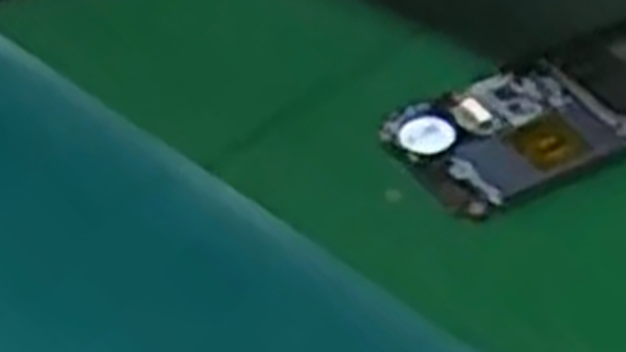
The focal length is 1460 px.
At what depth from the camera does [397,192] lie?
0.53 m

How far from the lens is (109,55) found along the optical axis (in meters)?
0.58

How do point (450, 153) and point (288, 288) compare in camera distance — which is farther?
point (450, 153)

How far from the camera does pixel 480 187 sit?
20.62 inches

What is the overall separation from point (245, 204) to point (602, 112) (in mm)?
143

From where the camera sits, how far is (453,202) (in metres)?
0.53

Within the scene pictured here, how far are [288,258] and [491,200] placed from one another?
83 millimetres

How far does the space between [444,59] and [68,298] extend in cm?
18.4

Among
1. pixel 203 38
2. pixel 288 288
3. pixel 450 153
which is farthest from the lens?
pixel 203 38

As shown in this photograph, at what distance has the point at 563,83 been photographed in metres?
0.56

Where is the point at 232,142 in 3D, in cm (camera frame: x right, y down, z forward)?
(-3.1, -1.3, 55.4)

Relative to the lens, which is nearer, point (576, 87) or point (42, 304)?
point (42, 304)

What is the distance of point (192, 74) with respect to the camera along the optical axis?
576 mm

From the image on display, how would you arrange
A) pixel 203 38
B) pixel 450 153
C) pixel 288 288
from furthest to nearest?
pixel 203 38 > pixel 450 153 > pixel 288 288

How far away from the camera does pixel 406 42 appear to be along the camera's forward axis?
591mm

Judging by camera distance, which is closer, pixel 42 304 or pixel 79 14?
pixel 42 304

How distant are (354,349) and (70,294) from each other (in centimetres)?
11.1

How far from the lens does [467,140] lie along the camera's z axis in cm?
54.7

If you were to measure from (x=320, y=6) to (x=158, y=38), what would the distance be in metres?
0.07

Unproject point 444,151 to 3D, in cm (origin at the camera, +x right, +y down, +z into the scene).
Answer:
(4.9, -0.9, 54.4)

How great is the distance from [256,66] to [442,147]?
0.09 metres

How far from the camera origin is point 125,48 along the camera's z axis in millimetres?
588

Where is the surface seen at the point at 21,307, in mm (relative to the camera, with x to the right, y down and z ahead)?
(-101, 46, 502)
